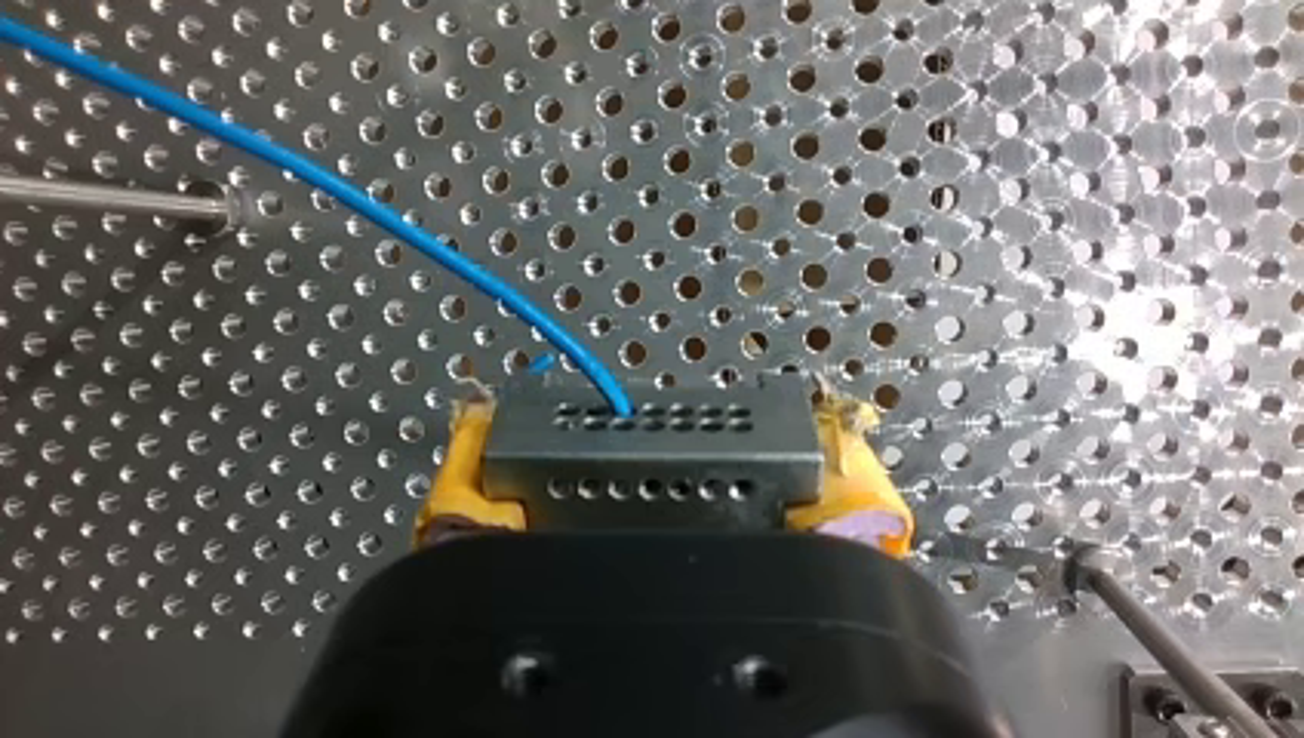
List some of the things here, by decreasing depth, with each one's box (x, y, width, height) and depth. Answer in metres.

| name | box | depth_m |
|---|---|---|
| black metal bracket | [1123, 667, 181, 71] | 0.283 |
| metal rod | [0, 175, 231, 46] | 0.238 |
| metal rod | [1076, 547, 203, 191] | 0.205 |

